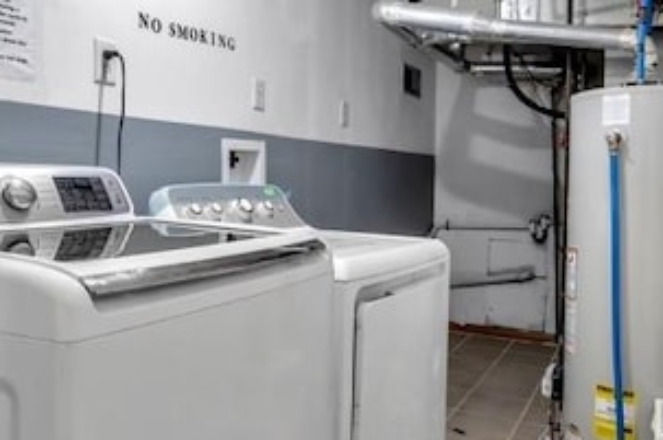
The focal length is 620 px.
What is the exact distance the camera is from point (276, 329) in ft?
3.84

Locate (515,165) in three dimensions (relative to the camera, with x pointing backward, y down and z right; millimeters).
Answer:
(-4423, -400, 1310)

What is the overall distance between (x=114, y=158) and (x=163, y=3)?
56 centimetres

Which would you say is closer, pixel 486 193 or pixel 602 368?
pixel 602 368

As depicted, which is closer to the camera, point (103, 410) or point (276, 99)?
point (103, 410)

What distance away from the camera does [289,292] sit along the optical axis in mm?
1206

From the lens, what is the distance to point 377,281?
62.3 inches

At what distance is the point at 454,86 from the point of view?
180 inches

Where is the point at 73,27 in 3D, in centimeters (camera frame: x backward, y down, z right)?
(-172, -55, -73)

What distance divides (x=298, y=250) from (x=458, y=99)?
3.60 meters

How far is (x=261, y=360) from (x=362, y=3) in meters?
2.72

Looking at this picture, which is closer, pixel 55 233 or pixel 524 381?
pixel 55 233

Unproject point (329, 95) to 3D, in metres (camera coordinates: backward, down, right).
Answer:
(-3.09, -0.63, -0.01)

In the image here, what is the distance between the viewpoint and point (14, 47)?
1573 millimetres

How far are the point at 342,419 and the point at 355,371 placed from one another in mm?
114

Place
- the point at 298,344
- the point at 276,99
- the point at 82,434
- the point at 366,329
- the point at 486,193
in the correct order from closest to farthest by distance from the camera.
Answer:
the point at 82,434, the point at 298,344, the point at 366,329, the point at 276,99, the point at 486,193

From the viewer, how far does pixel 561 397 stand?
2830 mm

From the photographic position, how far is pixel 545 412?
3109 millimetres

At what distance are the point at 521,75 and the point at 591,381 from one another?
2429 mm

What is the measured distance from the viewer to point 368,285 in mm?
1546

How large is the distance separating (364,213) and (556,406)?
1.38 meters

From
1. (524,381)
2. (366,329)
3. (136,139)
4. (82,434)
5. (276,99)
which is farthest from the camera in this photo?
(524,381)

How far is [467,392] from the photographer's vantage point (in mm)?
3383
